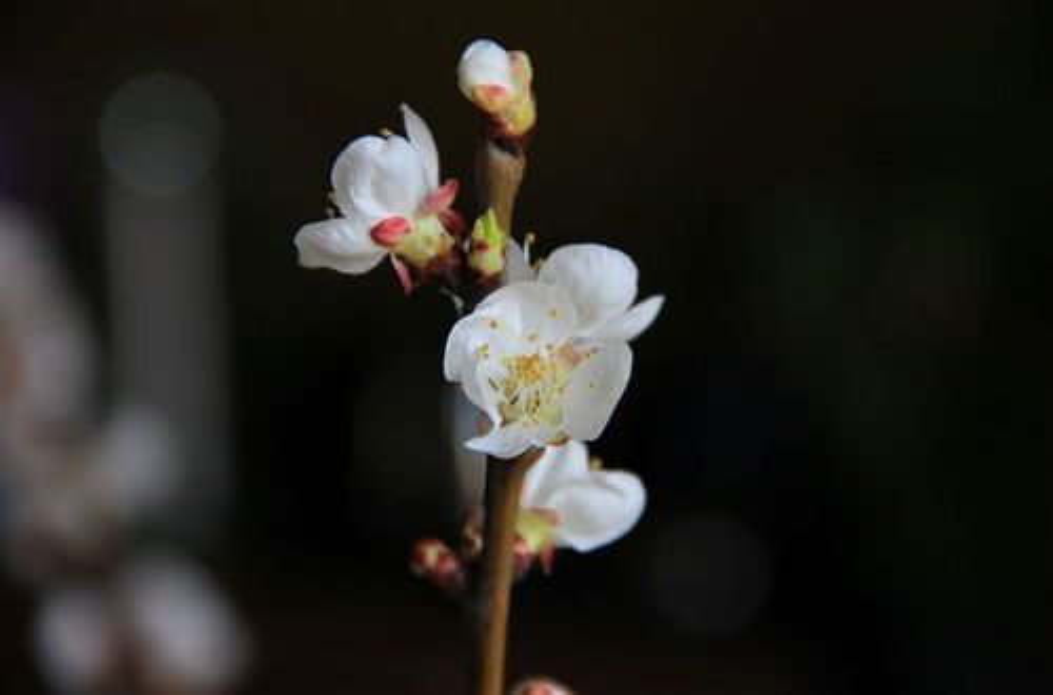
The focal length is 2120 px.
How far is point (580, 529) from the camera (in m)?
0.28
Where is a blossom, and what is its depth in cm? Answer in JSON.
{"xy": [386, 207], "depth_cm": 26.6}
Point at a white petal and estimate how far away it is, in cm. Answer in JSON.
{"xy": [531, 312], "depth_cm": 25.6}
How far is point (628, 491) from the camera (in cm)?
27.9
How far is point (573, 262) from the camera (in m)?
0.25
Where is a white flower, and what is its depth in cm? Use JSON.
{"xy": [533, 369], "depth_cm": 27.2}
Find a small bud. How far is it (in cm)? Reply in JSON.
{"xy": [500, 87], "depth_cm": 25.1}
